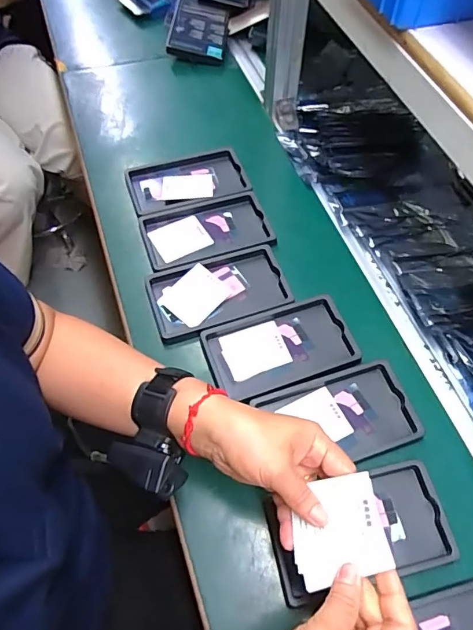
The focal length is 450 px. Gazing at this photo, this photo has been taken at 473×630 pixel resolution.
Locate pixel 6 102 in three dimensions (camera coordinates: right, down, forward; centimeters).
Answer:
(-52.5, -48.7, 108.5)

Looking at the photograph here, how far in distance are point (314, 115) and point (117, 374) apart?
0.510 metres

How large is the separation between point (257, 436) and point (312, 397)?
0.511 feet

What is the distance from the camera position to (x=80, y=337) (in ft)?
1.407

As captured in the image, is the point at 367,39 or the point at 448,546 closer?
the point at 448,546

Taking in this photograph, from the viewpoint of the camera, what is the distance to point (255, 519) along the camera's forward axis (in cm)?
42.4

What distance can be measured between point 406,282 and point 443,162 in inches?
9.02

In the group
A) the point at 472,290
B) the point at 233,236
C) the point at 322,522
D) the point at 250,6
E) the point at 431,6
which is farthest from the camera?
the point at 250,6

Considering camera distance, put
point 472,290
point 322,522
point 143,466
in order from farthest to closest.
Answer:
point 472,290 > point 143,466 > point 322,522

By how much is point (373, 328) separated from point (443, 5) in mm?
332

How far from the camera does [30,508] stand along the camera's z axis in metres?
0.290

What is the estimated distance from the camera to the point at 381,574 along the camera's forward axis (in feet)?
0.977

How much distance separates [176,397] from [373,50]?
0.438 m

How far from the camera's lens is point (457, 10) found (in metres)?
0.442

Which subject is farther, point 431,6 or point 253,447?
point 431,6

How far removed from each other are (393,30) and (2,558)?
1.774ft

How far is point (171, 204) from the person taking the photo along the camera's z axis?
24.26 inches

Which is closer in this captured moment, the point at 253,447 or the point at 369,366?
the point at 253,447

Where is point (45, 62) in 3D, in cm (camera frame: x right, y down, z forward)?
(-45.7, -60.9, 113.8)

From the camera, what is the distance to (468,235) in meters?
0.590

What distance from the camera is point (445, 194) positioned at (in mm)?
632

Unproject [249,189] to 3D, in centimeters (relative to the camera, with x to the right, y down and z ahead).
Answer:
(1.9, -17.2, 62.7)

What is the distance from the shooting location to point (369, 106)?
26.92 inches
